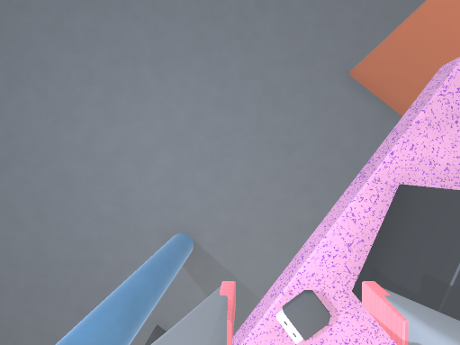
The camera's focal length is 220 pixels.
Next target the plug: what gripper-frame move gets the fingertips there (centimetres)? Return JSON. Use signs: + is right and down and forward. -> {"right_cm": 2.5, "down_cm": 6.9, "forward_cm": 8.7}
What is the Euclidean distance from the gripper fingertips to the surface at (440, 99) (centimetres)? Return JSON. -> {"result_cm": 21.9}
